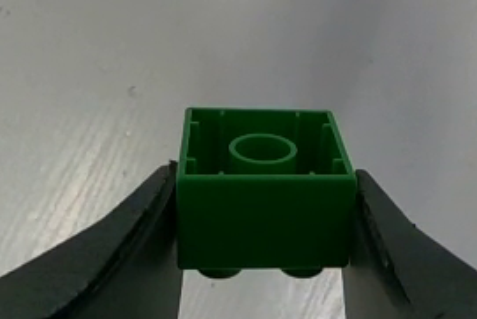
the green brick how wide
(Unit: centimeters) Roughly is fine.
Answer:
approx. 3 cm
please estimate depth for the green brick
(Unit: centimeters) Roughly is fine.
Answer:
approx. 12 cm
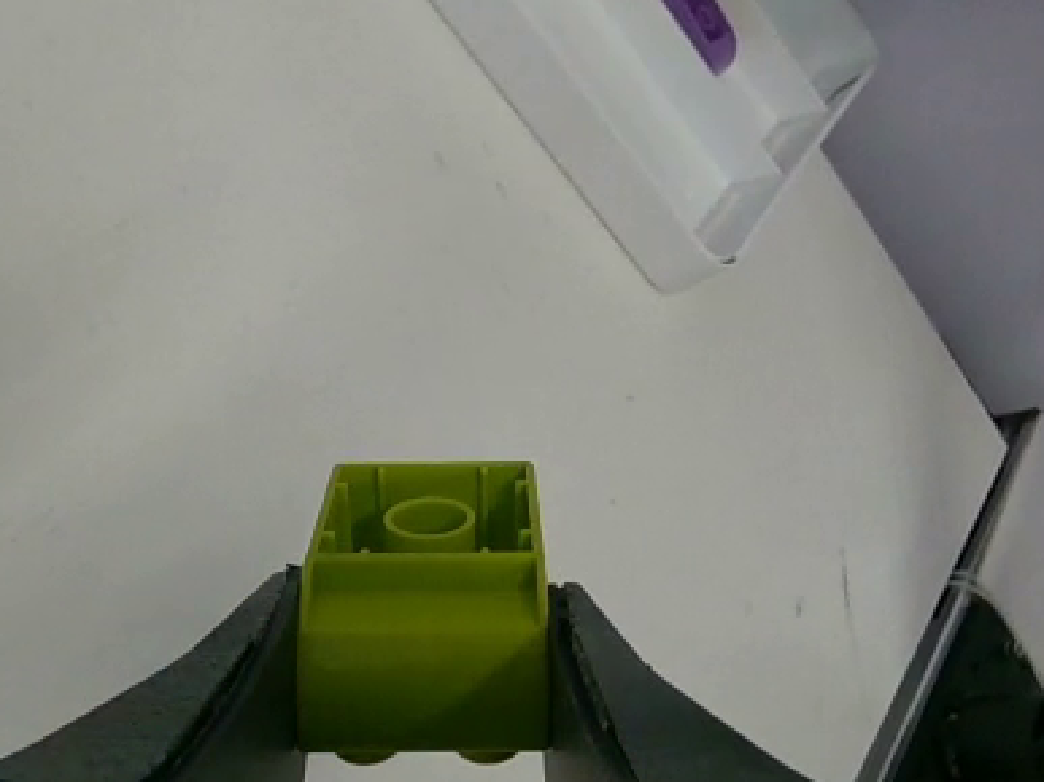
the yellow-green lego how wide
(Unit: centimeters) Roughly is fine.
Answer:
approx. 3 cm
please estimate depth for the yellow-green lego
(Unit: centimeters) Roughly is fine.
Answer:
approx. 13 cm
